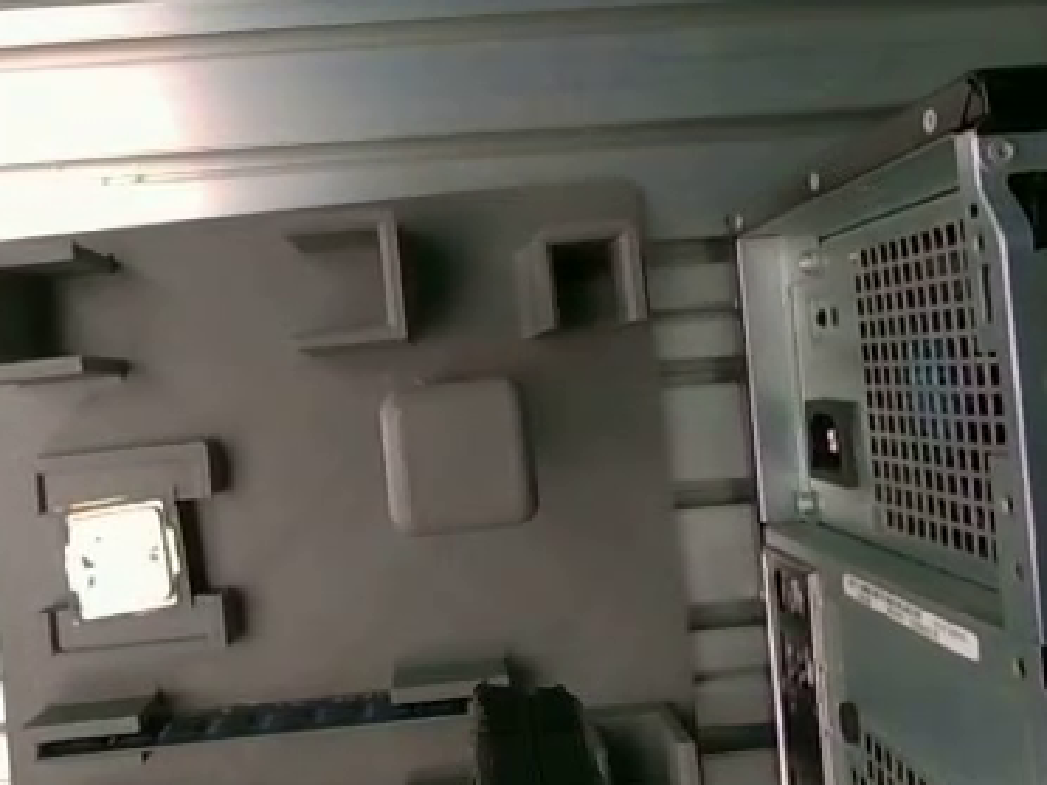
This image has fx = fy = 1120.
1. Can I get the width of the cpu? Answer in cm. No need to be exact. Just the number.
4
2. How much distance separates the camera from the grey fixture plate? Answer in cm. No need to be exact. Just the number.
35
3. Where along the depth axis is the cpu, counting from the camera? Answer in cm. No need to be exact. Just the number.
34
